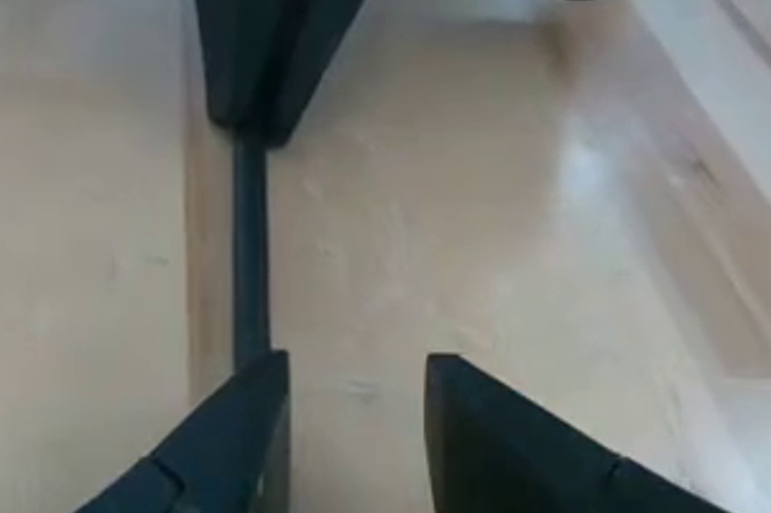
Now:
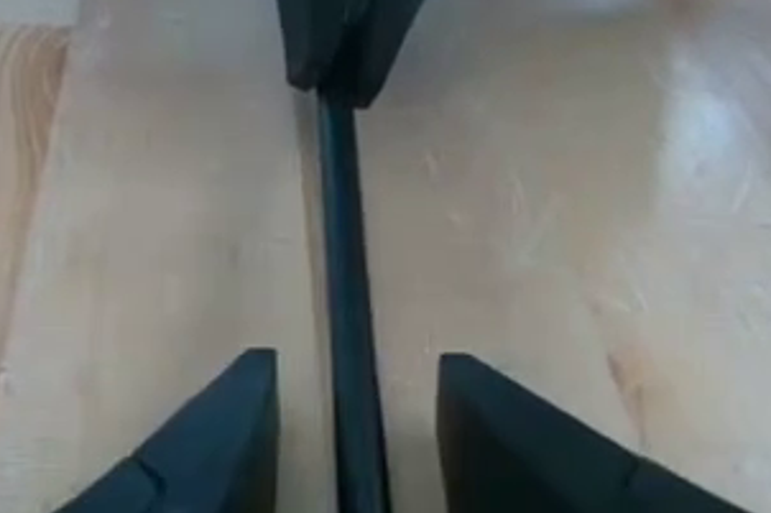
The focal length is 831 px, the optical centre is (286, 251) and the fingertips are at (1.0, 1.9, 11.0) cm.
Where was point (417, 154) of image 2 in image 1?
[298, 182]
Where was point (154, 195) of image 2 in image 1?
[34, 210]
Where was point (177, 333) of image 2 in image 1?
[50, 353]
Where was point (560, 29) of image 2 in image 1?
[444, 61]
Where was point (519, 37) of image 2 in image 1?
[405, 66]
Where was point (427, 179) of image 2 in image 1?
[305, 208]
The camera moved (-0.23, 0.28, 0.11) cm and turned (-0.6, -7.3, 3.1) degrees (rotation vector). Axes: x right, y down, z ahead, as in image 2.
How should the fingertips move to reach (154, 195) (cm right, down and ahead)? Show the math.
In image 1: (34, 210)
Lens distortion: small
Corrected for the turn = (34, 210) rotated by (0.6, 7.3, -3.1) degrees = (144, 213)
Disparity in y = 213 - 195 = 18 px
Pixels from centre = 213 - 251 = -38 px
Depth = (focal length × move down - pixels from centre × move ahead) / disparity = (831 × 0.28 - (-38) × 0.11) / 18 = (232.68 - (-4.18)) / 18 = 236.86 / 18 = 13.2 cm
Right of the camera = (x - centre x) × depth / focal length = (154 - 286) × 13.2 / 831 = -2.1 cm
Down from the camera = (y - centre y) × depth / focal length = (195 - 251) × 13.2 / 831 = -0.9 cm
From the fingertips = (right, down, depth) - fingertips = (-2.1, -0.9, 13.2) - (1.0, 1.9, 11.0) = (-3.1, -2.8, 2.2) cm
Between the fingers? no
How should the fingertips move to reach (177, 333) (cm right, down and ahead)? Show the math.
In image 1: (50, 353)
Lens distortion: small, but the parallax is too slight for a reliable depth
Depth ≈ 11.9 cm
Right of the camera = (x - centre x) × depth / focal length = (177 - 286) × 11.9 / 831 = -1.6 cm
Down from the camera = (y - centre y) × depth / focal length = (333 - 251) × 11.9 / 831 = 1.2 cm
From the fingertips = (right, down, depth) - fingertips = (-1.6, 1.2, 11.9) - (1.0, 1.9, 11.0) = (-2.6, -0.7, 0.9) cm
Between the fingers? maybe
